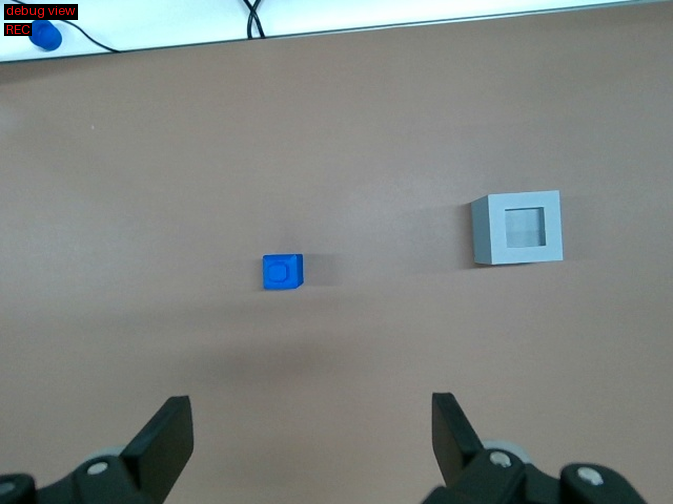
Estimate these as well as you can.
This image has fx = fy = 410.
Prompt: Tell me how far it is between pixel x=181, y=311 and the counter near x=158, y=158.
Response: About 9.3 inches

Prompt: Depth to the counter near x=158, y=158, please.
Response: About 24.1 inches

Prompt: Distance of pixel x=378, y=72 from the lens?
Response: About 23.5 inches

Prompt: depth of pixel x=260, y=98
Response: About 23.8 inches

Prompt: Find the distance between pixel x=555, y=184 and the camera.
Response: About 23.2 inches

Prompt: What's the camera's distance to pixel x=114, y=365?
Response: About 24.4 inches

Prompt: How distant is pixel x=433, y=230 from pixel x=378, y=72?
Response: About 9.8 inches

